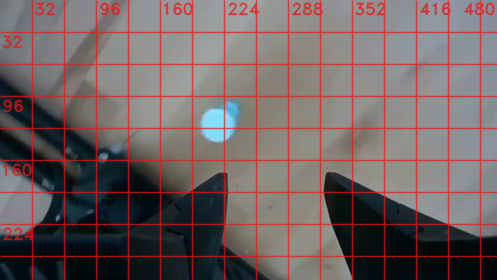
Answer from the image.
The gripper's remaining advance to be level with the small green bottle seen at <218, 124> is 10.1 cm.
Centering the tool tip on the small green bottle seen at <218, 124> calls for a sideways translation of 3.6 cm to the left.
